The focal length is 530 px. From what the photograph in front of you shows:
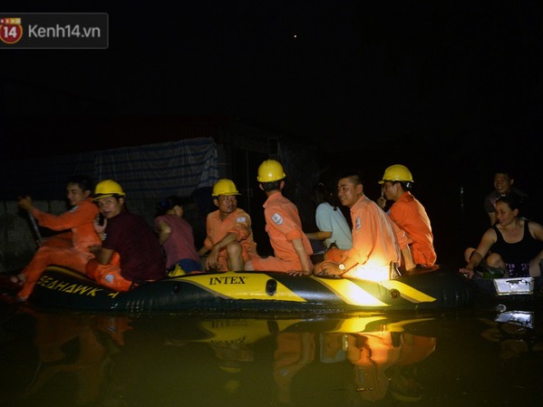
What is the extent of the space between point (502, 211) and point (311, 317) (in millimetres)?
2686

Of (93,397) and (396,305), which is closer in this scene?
(93,397)

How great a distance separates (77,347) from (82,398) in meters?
1.25

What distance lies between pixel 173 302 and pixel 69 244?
2.07 m

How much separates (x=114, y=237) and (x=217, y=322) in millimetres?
1440

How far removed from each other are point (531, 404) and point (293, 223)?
9.79 feet

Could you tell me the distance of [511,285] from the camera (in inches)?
228

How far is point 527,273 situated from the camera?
20.1 feet

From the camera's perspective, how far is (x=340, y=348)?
4249 mm

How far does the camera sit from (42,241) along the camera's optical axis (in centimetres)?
744

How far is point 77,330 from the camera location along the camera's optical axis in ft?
16.9

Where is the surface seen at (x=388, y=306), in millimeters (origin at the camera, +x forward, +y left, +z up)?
(5446, -1215, -1074)

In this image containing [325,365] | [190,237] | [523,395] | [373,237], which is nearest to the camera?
[523,395]

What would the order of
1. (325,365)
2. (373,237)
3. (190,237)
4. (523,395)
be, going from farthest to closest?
1. (190,237)
2. (373,237)
3. (325,365)
4. (523,395)

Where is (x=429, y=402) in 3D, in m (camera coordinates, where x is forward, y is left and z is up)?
(3.15, -0.95, -1.19)

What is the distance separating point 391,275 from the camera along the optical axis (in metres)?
5.57

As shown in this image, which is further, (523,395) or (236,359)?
(236,359)

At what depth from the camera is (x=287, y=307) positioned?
560 cm

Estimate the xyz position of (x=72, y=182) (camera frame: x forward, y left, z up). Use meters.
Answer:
(6.37, 2.40, 0.25)

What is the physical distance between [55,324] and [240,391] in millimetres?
2894

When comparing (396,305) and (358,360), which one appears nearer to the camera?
(358,360)

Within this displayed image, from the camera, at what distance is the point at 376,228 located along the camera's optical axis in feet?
17.5

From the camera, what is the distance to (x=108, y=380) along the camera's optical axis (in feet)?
12.0
